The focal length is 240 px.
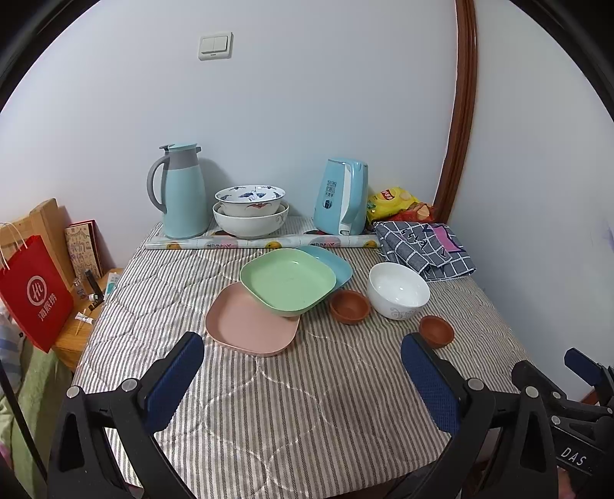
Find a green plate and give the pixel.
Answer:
(288,282)

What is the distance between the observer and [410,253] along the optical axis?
496mm

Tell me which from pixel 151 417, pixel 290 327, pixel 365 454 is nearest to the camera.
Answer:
pixel 151 417

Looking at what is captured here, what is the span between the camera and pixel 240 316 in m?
0.376

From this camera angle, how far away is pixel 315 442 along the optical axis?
0.746ft

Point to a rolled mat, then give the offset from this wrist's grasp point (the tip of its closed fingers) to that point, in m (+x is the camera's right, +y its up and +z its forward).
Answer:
[261, 243], offset (-0.097, 0.091, 0.413)

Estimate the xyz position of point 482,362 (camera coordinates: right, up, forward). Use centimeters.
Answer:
(33.5, -17.9, 32.1)

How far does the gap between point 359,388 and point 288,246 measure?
1.180 ft

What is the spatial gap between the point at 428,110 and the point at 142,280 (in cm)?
95.8

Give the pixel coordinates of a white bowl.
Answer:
(398, 290)

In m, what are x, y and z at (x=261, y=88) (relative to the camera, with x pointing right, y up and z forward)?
(-0.112, 0.483, 0.497)

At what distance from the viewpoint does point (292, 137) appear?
59.5 cm

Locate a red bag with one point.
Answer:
(33, 292)

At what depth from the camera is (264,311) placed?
1.265 feet

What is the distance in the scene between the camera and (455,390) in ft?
0.205

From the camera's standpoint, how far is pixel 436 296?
1.546 feet

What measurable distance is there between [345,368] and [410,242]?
38.4 centimetres

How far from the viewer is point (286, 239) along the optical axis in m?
0.556

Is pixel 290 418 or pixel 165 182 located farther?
pixel 165 182

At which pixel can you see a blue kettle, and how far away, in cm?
(342, 202), 56.6 cm

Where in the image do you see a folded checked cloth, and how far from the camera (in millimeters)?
(426, 246), 564 millimeters

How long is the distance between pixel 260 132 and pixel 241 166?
0.112 metres

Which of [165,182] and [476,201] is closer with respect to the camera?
[165,182]
